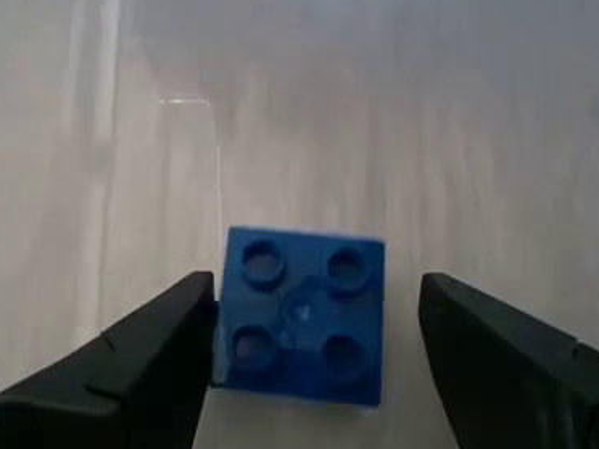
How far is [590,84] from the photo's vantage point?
0.477 ft

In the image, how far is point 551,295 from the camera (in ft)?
0.41

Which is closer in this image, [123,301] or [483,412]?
[483,412]

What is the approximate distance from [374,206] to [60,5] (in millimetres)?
108

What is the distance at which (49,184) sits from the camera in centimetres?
12.7

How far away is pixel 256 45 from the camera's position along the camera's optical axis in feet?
0.47

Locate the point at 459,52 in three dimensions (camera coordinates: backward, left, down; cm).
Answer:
(-14.7, -4.4, -4.8)

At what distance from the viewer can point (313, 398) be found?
0.10 metres

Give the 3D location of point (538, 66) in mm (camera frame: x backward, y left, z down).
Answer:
(-147, -65, -43)

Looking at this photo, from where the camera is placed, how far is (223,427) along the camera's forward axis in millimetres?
111

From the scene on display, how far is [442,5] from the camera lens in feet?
0.50

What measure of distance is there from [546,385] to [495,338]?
0.039 ft

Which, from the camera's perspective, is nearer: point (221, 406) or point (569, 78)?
point (221, 406)

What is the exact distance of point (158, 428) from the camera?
0.07 meters
